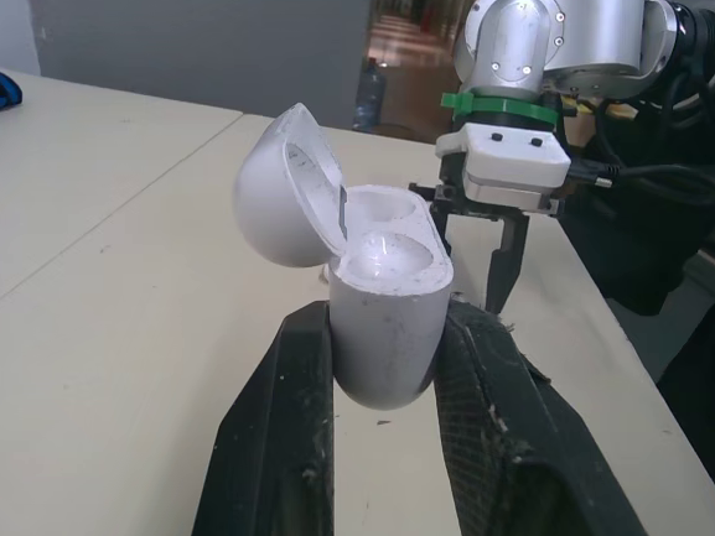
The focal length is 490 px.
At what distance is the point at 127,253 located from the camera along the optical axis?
0.32 m

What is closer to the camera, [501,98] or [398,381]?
[398,381]

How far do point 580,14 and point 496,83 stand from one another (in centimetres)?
6.0

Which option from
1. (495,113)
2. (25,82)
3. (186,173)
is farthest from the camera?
(25,82)

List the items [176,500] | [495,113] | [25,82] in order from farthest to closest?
[25,82] → [495,113] → [176,500]

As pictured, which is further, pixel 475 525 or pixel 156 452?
pixel 156 452

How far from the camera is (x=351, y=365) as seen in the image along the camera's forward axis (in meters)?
0.08

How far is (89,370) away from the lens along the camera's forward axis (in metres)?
0.23

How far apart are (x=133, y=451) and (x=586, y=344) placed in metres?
0.27

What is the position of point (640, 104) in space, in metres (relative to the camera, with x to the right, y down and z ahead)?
(0.187, -0.108, 0.327)

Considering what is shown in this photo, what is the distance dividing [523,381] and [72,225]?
1.158 ft

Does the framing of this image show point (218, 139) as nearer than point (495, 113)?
No

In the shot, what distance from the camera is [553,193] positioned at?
0.25 metres

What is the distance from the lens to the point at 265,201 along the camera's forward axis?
0.243ft

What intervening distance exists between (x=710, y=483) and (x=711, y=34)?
0.839 feet

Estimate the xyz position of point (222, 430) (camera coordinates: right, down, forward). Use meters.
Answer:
(-0.018, 0.021, 0.064)

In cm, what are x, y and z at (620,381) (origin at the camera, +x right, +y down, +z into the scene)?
(15.7, 6.8, 29.5)

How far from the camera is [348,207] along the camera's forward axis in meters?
0.09

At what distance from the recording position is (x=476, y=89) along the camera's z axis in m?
0.29

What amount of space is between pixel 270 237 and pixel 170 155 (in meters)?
0.45

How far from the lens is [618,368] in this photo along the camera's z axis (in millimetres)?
307

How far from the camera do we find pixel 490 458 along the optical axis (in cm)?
6.3

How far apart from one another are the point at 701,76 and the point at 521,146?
0.495ft
